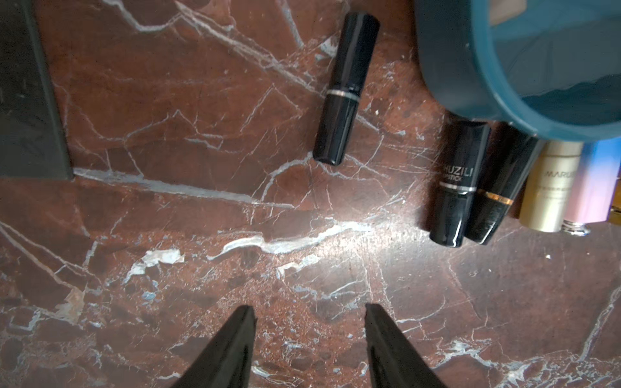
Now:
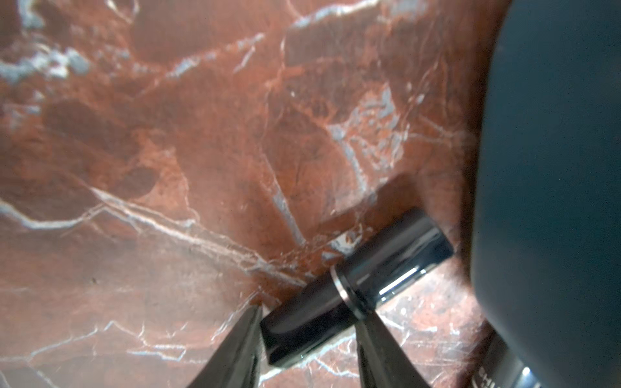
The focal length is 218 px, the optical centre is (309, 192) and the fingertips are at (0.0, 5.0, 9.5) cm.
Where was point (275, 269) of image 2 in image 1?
[283, 68]
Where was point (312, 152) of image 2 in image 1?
out of view
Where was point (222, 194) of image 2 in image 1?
[250, 5]
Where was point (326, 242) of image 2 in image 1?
[317, 46]
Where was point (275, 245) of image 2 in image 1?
[283, 47]
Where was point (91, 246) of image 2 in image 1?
[170, 45]
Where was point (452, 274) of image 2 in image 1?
[411, 78]
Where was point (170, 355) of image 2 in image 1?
[212, 144]
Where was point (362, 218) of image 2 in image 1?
[340, 25]
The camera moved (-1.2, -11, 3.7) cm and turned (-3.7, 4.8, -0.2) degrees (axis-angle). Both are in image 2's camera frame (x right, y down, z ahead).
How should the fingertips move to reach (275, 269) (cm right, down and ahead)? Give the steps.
In image 1: (283, 68)
Lens distortion: small
Corrected for the turn = (283, 68) rotated by (3.7, -4.8, 0.2) degrees = (263, 47)
Shift in y = 47 - 269 = -222 px
Pixels from centre = 47 - 192 = -145 px
Depth = (focal length * move down - pixels from centre * move ahead) / shift = (218 * (-11) - (-145) * 3.7) / (-222) = (-2398 - (-536.5)) / (-222) = -1861.5 / (-222) = 8.4 cm
Right of the camera ≈ -1.3 cm
Down from the camera ≈ 2.8 cm
From the fingertips = (right, down, depth) - fingertips = (-1.3, 2.8, 8.4) - (0.0, 5.0, 9.5) = (-1.3, -2.2, -1.1) cm
Is that point where the fingertips would close? no
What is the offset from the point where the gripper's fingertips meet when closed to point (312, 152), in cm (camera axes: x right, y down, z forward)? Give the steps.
In image 1: out of view, so can't triangulate
Estimated depth ≈ 7.7 cm
Right of the camera = (x - centre x) * depth / focal length = (312 - 309) * 7.7 / 218 = 0.1 cm
Down from the camera = (y - centre y) * depth / focal length = (152 - 192) * 7.7 / 218 = -1.4 cm
From the fingertips = (right, down, depth) - fingertips = (0.1, -1.4, 7.7) - (0.0, 5.0, 9.5) = (0.1, -6.4, -1.8) cm
Is that point where the fingertips would close? no
